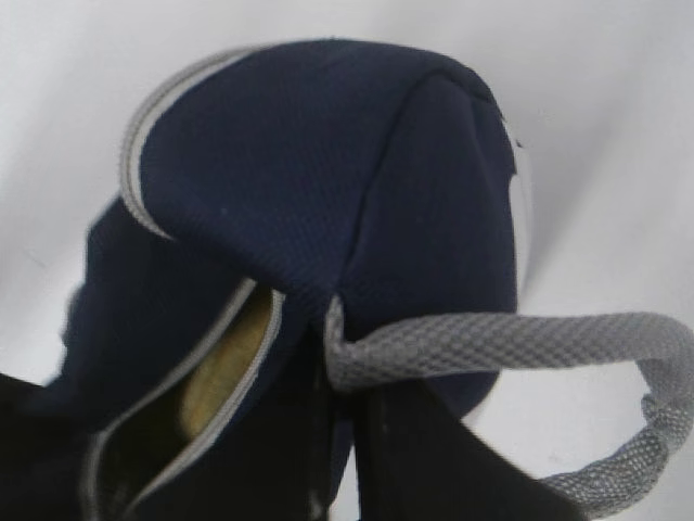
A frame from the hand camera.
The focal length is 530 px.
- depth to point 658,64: 38.2 cm
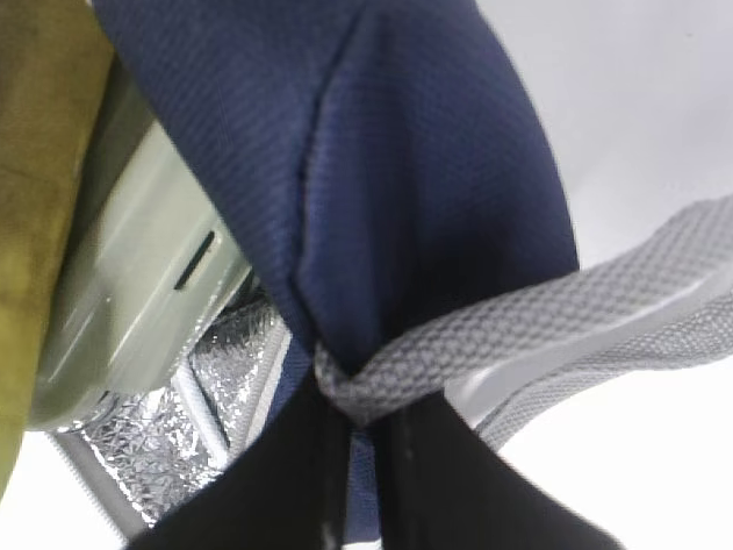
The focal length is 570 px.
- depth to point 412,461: 7.5 cm
